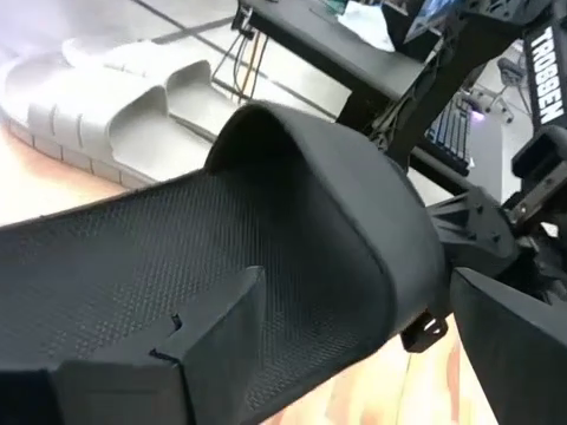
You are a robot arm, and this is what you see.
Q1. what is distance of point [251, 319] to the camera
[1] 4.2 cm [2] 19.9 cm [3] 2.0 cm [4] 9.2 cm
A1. 4

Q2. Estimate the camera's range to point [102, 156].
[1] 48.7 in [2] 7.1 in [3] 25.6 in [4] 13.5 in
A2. 4

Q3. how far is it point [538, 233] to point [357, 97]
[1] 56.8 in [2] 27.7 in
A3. 2

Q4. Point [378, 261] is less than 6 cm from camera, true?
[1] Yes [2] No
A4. 2

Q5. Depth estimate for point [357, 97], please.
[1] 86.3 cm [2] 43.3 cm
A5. 1

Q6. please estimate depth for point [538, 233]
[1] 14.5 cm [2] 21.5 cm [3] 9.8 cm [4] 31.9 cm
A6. 2

